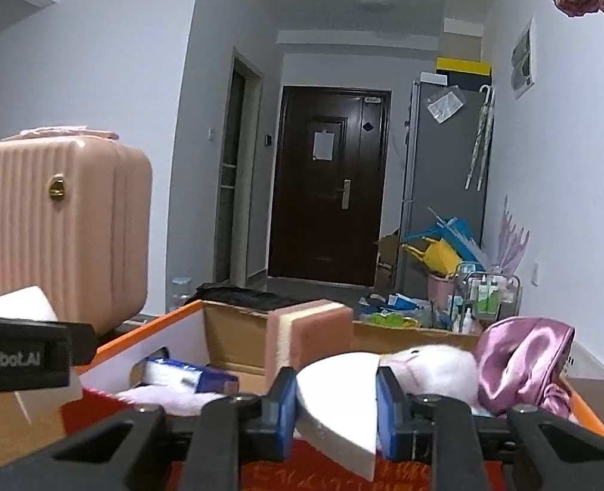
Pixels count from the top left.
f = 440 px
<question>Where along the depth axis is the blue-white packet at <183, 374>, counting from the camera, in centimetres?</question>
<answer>Looks like 32.6 cm.</answer>
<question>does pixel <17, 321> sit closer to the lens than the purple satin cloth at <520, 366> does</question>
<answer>yes</answer>
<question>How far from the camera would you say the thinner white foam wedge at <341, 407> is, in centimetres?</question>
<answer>Maybe 11.9 cm.</answer>
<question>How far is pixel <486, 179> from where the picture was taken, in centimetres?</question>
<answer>Maybe 284.5 cm.</answer>
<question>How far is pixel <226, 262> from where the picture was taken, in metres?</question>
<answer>I'd say 4.171 m.</answer>
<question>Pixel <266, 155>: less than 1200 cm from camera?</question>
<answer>yes</answer>
